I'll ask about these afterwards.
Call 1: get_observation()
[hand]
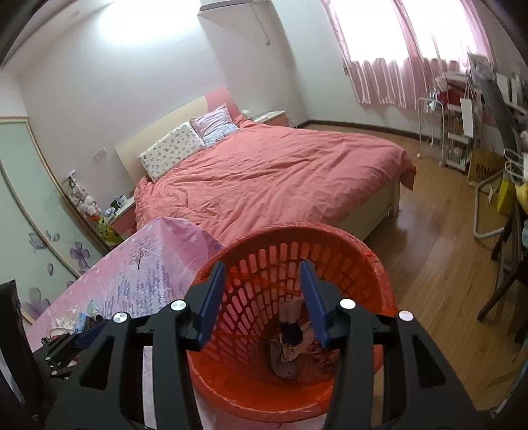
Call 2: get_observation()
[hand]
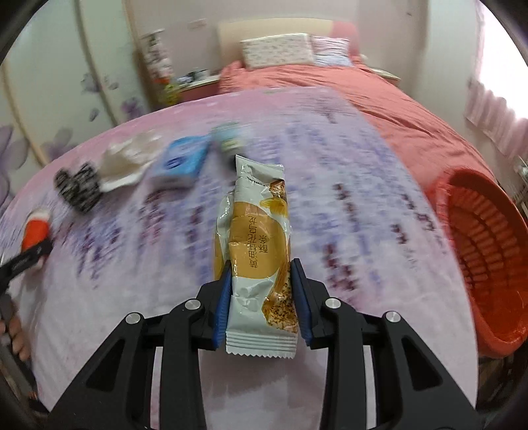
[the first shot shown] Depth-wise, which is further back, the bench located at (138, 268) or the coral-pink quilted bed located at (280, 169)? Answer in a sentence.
The coral-pink quilted bed is further away.

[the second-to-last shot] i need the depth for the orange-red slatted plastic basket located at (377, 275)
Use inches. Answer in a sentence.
That's 7.6 inches.

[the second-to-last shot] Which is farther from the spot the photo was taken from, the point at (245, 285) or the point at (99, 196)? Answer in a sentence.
The point at (99, 196) is farther.

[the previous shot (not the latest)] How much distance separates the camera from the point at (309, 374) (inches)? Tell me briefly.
Roughly 12.8 inches from the viewpoint.

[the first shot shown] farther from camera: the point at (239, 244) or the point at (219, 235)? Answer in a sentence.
The point at (219, 235) is farther.

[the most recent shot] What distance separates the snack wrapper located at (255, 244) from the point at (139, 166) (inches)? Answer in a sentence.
It's about 7.3 inches.

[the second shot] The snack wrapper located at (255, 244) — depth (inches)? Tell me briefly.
4.6 inches from the camera.

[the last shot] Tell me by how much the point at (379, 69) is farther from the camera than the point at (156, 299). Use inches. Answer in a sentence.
It's 64.6 inches deeper.

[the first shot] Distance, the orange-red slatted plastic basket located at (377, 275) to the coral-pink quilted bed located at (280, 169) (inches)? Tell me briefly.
Best guess: 35.3 inches.

